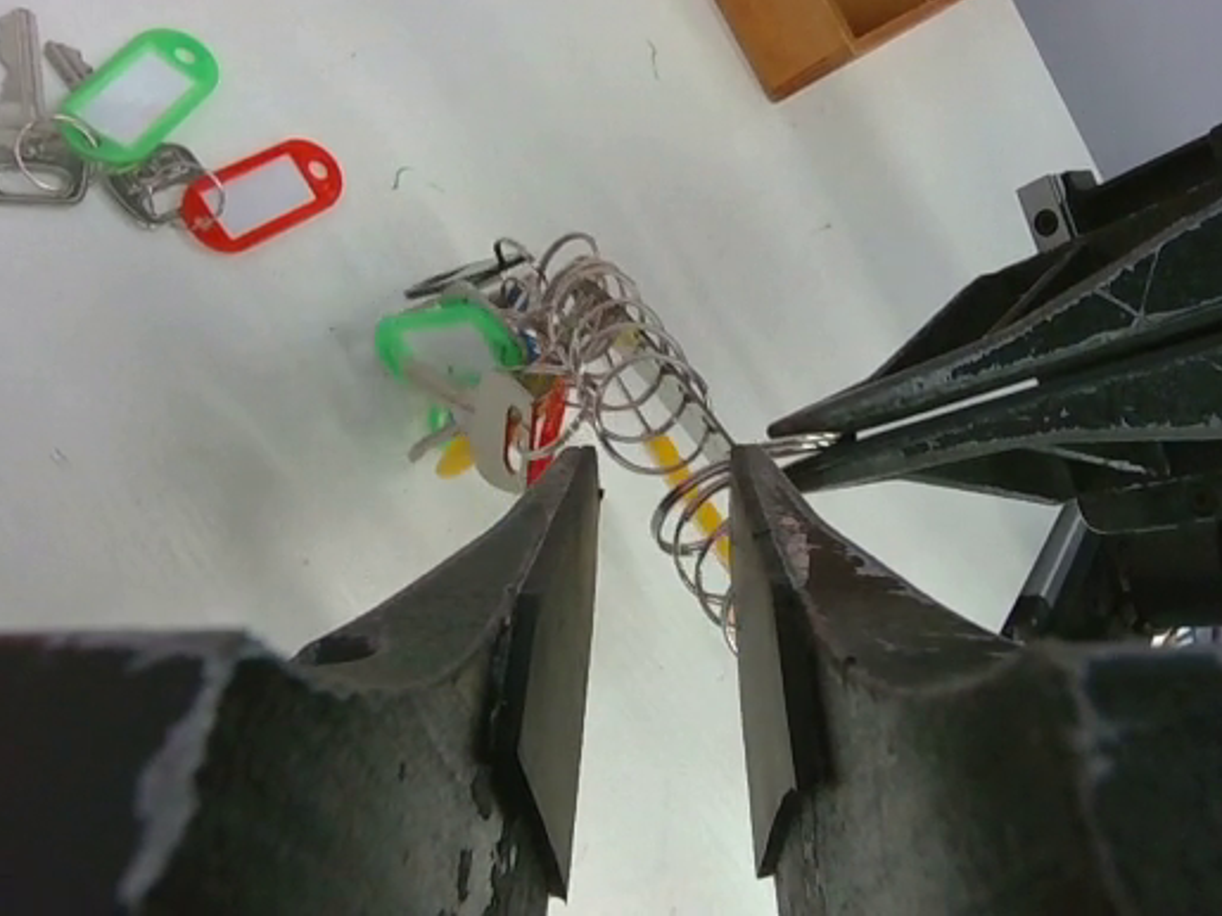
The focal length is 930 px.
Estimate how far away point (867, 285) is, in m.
0.438
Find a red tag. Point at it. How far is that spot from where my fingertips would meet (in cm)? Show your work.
Where the fingertips would meet: pixel (659, 464), depth ≈ 14.9 cm
Red tag: pixel (240, 205), depth ≈ 25.4 cm
Forward = object depth - fingertip depth = 25.4 - 14.9 = 10.5 cm
Right of the fingertips ≈ -11.7 cm
Down from the fingertips ≈ -5.8 cm
Straight-line distance = √(forward² + right² + down²) = √(10.5² + (-11.7)² + (-5.8)²) = 16.8 cm
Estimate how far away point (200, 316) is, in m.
0.241
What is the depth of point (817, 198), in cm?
43.2
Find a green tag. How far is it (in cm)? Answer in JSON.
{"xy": [155, 79], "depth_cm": 24.6}
